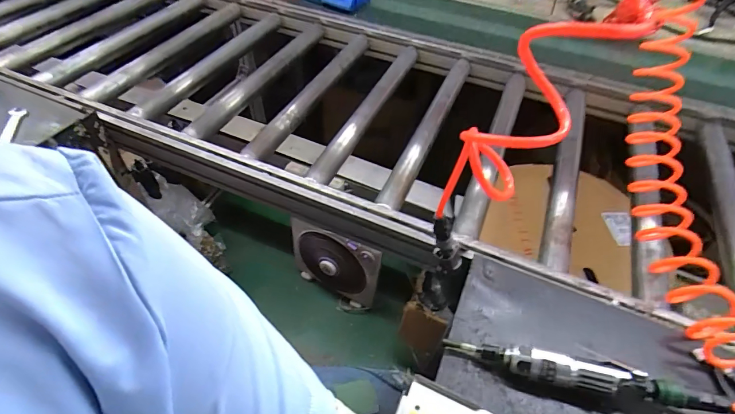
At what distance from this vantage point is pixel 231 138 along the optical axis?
1.102 m

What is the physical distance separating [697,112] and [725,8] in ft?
1.738

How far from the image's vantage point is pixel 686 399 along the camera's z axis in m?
0.425

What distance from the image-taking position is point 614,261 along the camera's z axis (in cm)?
83.4

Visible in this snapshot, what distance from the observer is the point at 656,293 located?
0.582 m

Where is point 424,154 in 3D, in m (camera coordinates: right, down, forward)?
(0.118, -0.109, 0.792)

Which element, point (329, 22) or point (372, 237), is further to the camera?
point (329, 22)

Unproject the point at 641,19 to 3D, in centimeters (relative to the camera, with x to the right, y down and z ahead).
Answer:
(74.4, -50.9, 105.0)

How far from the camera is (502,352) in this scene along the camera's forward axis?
0.470 metres

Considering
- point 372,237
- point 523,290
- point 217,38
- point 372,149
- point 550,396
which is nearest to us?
point 550,396

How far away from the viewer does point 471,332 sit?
1.676ft

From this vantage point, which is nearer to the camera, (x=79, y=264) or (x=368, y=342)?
(x=79, y=264)

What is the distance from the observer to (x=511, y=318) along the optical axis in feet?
1.745

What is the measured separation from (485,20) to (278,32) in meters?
0.632

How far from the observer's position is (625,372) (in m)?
0.434

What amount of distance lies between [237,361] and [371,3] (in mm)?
1229

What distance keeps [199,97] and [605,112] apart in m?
1.136

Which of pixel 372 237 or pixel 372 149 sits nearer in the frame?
pixel 372 237

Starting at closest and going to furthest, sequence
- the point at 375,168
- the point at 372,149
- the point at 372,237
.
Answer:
the point at 372,237
the point at 375,168
the point at 372,149

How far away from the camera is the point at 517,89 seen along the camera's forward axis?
0.996m

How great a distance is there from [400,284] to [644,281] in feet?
2.984

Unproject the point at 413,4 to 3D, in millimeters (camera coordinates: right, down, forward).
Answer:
(141, -620, 1171)

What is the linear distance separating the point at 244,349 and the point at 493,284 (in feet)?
1.428
